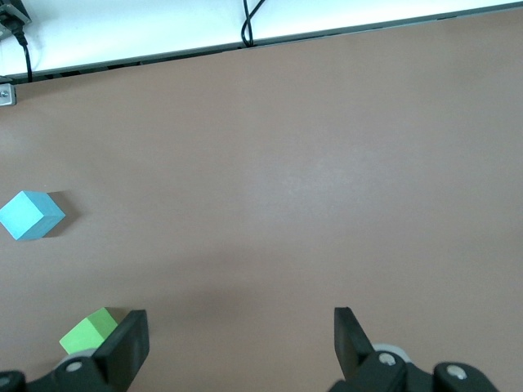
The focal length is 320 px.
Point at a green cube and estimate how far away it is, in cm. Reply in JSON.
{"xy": [95, 328], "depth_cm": 51.6}
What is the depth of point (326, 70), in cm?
59.8
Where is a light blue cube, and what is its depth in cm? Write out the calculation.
Pixel: (31, 212)
Edge pixels: (14, 197), (46, 233)
Span in the image = sqrt((46 - 14)**2 + (233 - 197)**2) = 48 px
Real span ~ 8.2 cm
Depth = focal length * real span / span in the image = 320 * 8.2 / 48 = 54.7 cm
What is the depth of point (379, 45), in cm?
59.9
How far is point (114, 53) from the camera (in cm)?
60.0
